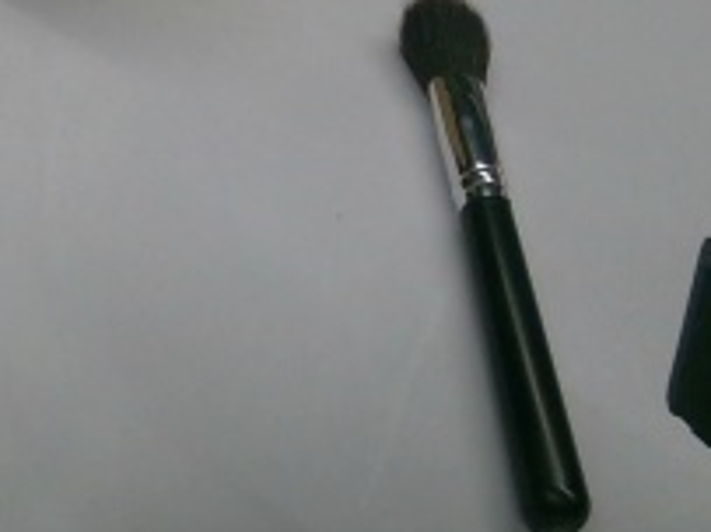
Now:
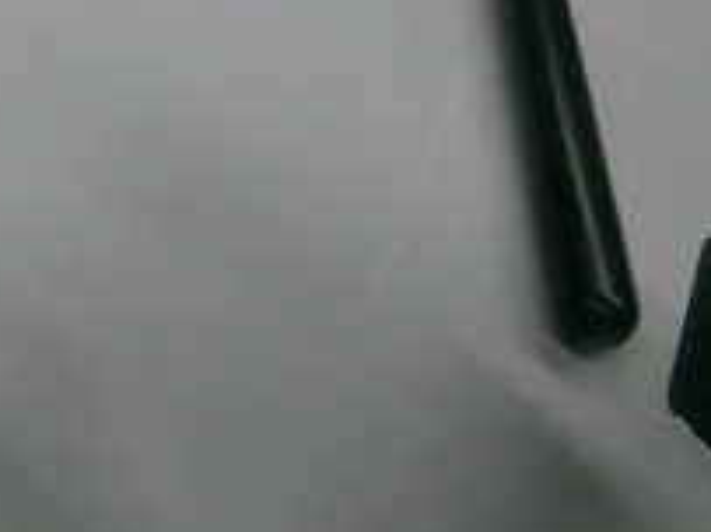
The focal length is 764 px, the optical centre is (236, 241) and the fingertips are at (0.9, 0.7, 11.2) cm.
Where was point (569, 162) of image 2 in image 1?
[527, 375]
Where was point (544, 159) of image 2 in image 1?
[506, 373]
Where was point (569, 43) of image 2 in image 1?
[522, 279]
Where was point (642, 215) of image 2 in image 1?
[592, 418]
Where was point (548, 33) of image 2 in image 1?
[505, 270]
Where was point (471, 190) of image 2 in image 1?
[447, 398]
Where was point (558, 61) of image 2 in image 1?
[515, 294]
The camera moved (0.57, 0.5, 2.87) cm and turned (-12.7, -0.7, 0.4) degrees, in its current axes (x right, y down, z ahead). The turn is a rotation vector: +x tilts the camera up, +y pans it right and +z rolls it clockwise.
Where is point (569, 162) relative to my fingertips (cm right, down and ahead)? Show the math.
Same point in image 1: (527, 375)
Lens distortion: small
With the camera's turn undone = (527, 375) rotated by (12.7, 0.7, -0.4) degrees = (534, 202)
Shift in y = 202 - 162 = 40 px
Pixels from centre = 202 - 241 = -39 px
Depth = (focal length · move down - pixels from centre · move ahead) / shift = (764 · 0.5 - (-39) · 2.87) / 40 = (382 - (-111.93)) / 40 = 493.93 / 40 = 12.3 cm
Right of the camera = (x - centre x) · depth / focal length = (569 - 236) · 12.3 / 764 = 5.4 cm
Down from the camera = (y - centre y) · depth / focal length = (162 - 241) · 12.3 / 764 = -1.3 cm
From the fingertips = (right, down, depth) - fingertips = (5.4, -1.3, 12.3) - (0.9, 0.7, 11.2) = (4.5, -2.0, 1.1) cm
Between the fingers? no
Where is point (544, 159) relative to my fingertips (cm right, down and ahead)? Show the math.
Same point in image 1: (506, 373)
Lens distortion: small
With the camera's turn undone = (506, 373) rotated by (12.7, 0.7, -0.4) degrees = (513, 201)
Shift in y = 201 - 159 = 42 px
Pixels from centre = 201 - 241 = -40 px
Depth = (focal length · move down - pixels from centre · move ahead) / shift = (764 · 0.5 - (-40) · 2.87) / 42 = (382 - (-114.8)) / 42 = 496.8 / 42 = 11.8 cm
Right of the camera = (x - centre x) · depth / focal length = (544 - 236) · 11.8 / 764 = 4.8 cm
Down from the camera = (y - centre y) · depth / focal length = (159 - 241) · 11.8 / 764 = -1.3 cm
From the fingertips = (right, down, depth) - fingertips = (4.8, -1.3, 11.8) - (0.9, 0.7, 11.2) = (3.9, -2.0, 0.6) cm
Between the fingers? maybe
